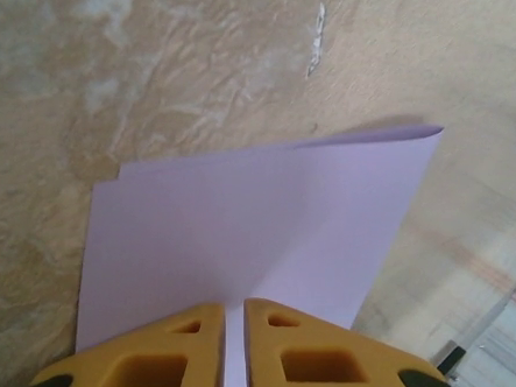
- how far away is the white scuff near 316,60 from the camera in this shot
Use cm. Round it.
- Roughly 8 cm
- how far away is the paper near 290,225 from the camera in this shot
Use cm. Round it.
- Roughly 9 cm
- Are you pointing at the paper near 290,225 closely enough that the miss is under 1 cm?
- No
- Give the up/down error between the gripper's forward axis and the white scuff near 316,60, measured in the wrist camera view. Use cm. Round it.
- Up: 5 cm
